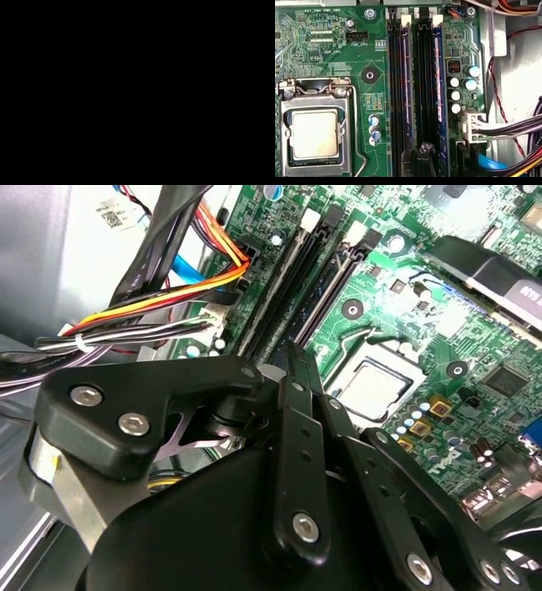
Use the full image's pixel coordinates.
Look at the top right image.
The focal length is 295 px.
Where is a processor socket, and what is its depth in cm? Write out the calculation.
Pixel: (315, 133)
Edges: (312, 111), (315, 158)
Size in the image = sqrt((315 - 312)^2 + (158 - 111)^2) = 47 px
True size ≈ 3.2 cm
Depth = focal length * true size / size in the image = 295 * 3.2 / 47 = 20.1 cm
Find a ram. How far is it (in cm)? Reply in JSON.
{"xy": [441, 90], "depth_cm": 19.0}
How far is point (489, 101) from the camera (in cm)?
22.4
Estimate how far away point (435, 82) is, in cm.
20.0
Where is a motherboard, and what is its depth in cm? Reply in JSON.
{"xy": [317, 52], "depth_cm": 20.6}
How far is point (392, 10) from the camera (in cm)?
20.5
